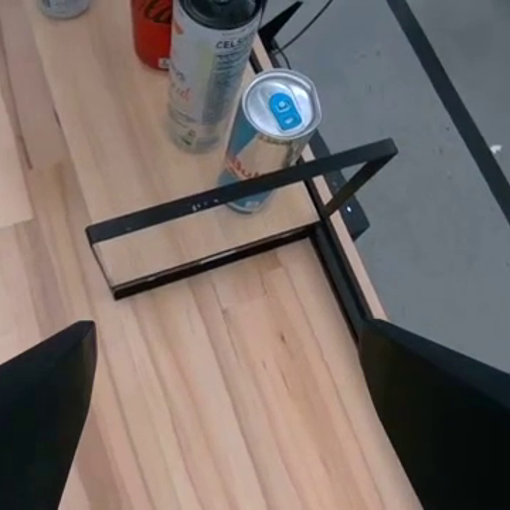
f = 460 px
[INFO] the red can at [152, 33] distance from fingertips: 36 centimetres.
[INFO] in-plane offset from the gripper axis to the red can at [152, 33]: 4 centimetres left / 10 centimetres up.
